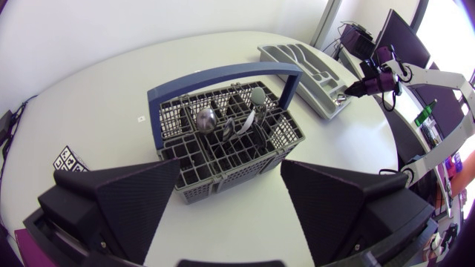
The breadth of the spoon seen at (205, 119) is about 27 mm.
The z-distance from the camera to the blue handle arch seen at (223, 74) is 170 mm.
Between the pale-headed utensil seen at (257, 96) and the spoon seen at (205, 119), the more distant from the lens is the pale-headed utensil.
